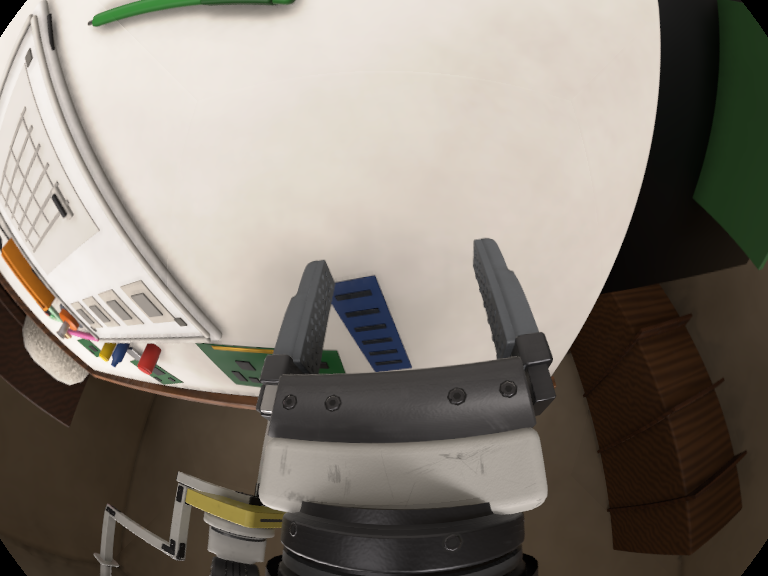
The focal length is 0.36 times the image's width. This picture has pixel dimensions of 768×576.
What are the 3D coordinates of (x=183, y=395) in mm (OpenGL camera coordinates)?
(-549, -294, -578)

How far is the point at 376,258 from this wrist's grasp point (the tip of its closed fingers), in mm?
130

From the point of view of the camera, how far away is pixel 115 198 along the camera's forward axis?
7.24 inches

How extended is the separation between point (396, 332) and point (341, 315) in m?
0.072

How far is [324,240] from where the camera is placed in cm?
24.3

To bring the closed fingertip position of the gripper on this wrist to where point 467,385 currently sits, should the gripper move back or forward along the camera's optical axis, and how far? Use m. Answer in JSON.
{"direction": "back", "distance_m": 0.066}

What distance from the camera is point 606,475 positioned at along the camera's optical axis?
38.61 inches

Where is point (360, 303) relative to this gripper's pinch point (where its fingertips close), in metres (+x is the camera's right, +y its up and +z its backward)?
(-0.033, -0.029, -0.171)

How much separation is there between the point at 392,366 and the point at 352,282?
0.601ft

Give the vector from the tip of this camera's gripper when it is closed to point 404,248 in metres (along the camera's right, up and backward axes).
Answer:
(0.011, 0.023, -0.119)

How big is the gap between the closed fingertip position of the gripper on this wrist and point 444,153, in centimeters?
10.7

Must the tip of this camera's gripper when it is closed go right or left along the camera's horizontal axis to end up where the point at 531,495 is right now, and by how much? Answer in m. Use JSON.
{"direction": "right", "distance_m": 0.023}

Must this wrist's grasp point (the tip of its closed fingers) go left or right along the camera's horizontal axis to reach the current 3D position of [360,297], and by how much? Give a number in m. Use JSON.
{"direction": "left", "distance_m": 0.033}

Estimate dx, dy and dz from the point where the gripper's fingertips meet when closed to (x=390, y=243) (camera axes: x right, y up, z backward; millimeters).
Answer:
(-2, 27, -115)

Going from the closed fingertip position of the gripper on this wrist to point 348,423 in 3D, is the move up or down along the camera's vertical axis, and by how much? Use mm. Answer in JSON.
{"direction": "down", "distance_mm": 46}

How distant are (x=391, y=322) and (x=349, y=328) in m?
0.053

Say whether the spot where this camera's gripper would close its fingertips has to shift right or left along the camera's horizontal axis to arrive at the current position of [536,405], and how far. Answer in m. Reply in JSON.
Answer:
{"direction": "right", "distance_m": 0.037}

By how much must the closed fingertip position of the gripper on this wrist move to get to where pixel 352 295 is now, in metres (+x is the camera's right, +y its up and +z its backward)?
(-0.041, -0.020, -0.158)

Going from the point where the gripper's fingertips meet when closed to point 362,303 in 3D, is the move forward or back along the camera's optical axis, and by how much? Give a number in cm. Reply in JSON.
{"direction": "forward", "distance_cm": 17.1}

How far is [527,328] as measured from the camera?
8.1 cm
